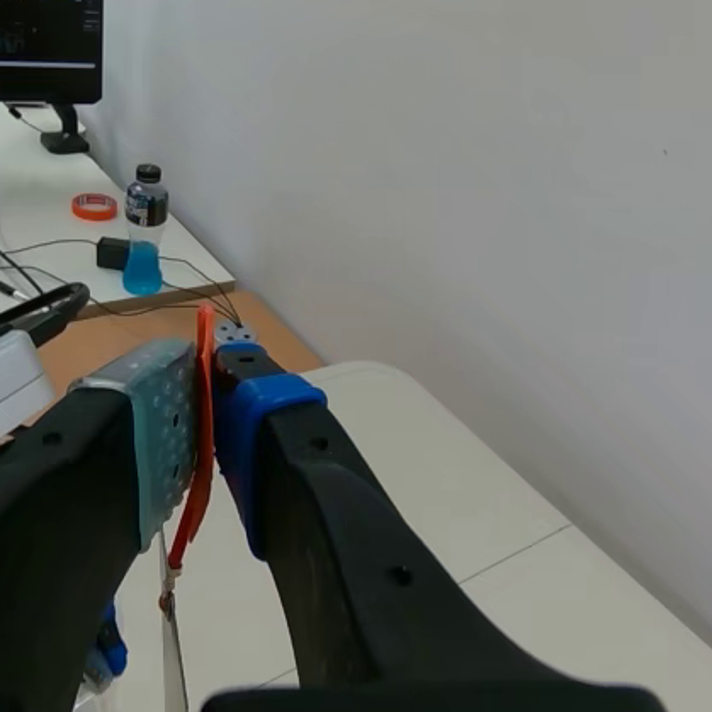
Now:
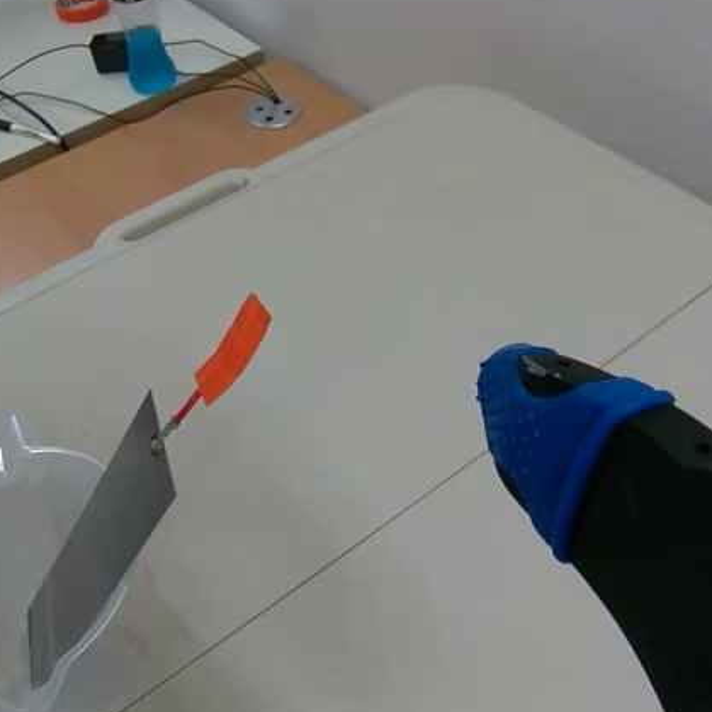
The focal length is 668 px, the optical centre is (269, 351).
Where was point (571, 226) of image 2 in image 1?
[442, 486]
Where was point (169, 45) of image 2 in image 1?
[161, 258]
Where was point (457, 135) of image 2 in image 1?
[375, 401]
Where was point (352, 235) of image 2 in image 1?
hidden
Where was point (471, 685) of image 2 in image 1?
out of view
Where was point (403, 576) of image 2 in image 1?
out of view
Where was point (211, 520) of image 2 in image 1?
[155, 653]
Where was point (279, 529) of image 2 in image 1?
[204, 668]
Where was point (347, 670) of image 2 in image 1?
out of view
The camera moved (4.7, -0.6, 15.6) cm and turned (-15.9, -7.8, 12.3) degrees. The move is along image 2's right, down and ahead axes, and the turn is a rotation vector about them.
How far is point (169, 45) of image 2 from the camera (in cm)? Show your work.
Match in image 1: (161, 258)
Lens distortion: small
With the camera's turn undone = (161, 258) rotated by (15.9, 7.8, -12.3) degrees = (209, 78)
Parallax in x = 209 - 169 = 40 px
Pixels from centre = 209 - 269 = -60 px
Depth = (focal length * move right - pixels from centre * move ahead) / parallax = (668 * 4.7 - (-60) * 15.6) / 40 = (3139.6 - (-936)) / 40 = 4075.6 / 40 = 101.9 cm
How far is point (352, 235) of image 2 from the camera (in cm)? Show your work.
Match in image 1: hidden, so can't triangulate
Depth by eye ≈ 45.0 cm
